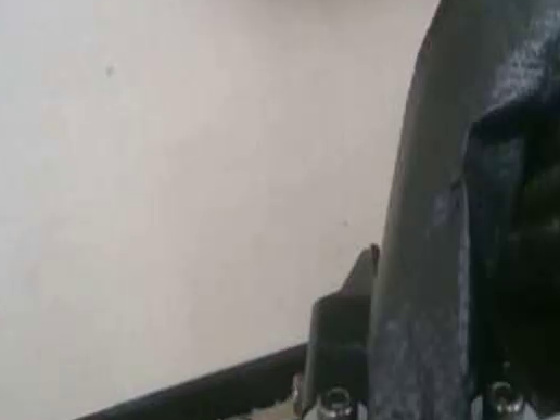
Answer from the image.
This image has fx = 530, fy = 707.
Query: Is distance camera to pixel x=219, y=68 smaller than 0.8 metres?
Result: Yes.
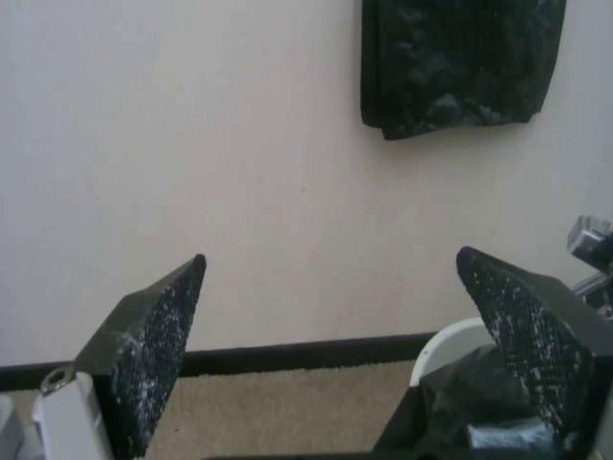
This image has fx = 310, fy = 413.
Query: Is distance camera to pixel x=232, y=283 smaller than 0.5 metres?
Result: No.
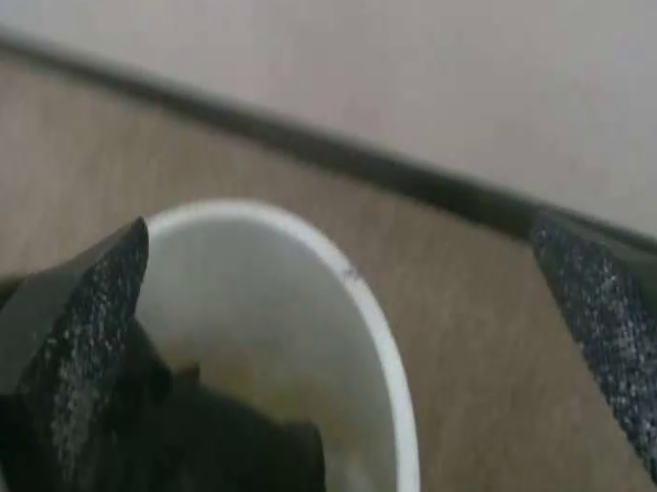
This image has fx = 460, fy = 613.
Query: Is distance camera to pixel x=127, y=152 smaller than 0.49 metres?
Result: No.
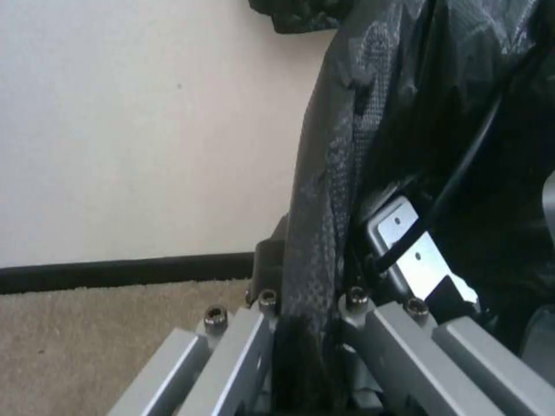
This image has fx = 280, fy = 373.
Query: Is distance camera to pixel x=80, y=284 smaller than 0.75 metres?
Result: Yes.
